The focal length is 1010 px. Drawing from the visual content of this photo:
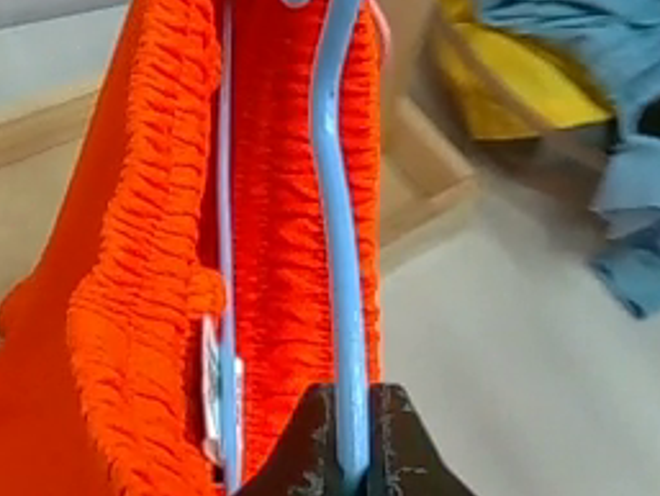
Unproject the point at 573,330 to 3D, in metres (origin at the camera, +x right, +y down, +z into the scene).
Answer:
(0.186, 0.062, 0.757)

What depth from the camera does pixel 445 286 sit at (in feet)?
2.469

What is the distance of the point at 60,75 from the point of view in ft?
2.738

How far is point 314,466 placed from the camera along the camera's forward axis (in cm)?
10.3

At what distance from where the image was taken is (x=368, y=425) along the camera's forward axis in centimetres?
11.8

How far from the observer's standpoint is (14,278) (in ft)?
2.284

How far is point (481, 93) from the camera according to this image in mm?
816

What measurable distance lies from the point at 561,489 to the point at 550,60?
13.88 inches

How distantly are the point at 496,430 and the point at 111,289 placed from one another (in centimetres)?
53.5

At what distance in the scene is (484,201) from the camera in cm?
81.3

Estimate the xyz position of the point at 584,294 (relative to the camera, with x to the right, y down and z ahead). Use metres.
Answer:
(0.200, 0.036, 0.779)

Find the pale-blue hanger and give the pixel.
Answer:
[324, 91]

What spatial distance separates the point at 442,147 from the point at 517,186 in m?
0.083

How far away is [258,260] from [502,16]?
0.639 meters

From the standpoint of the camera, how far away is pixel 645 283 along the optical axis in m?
0.786
